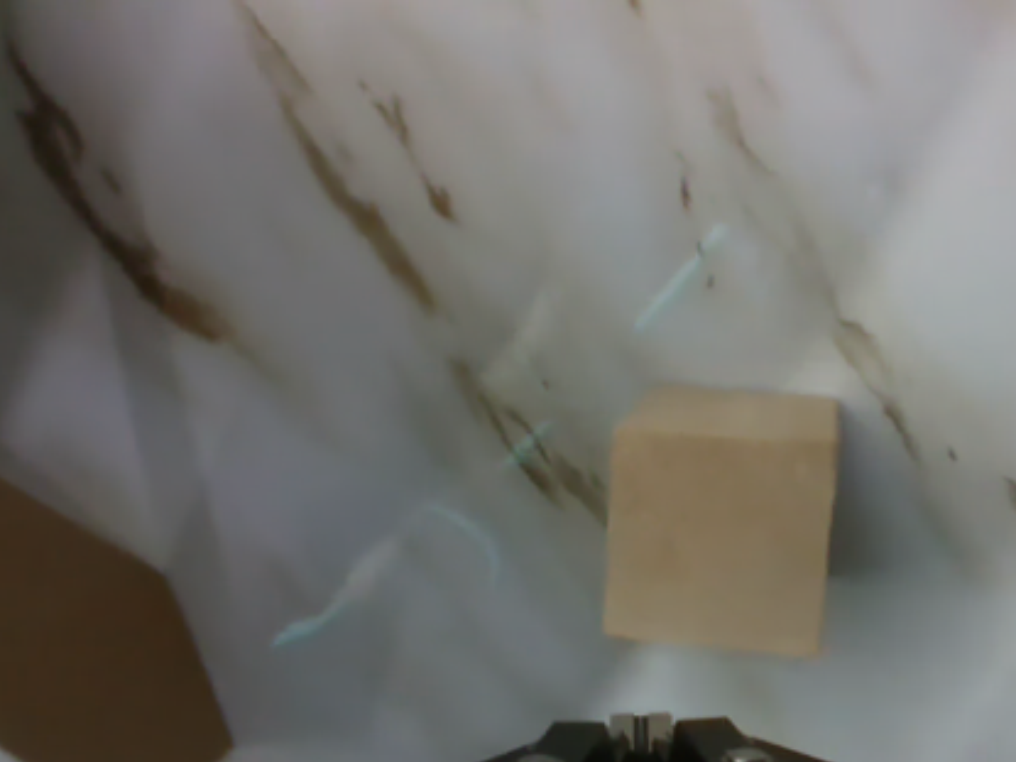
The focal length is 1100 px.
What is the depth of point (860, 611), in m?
0.35
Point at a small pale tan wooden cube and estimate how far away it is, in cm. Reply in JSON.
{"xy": [728, 454], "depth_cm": 28.4}
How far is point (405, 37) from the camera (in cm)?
33.1
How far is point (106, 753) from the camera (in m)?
0.34
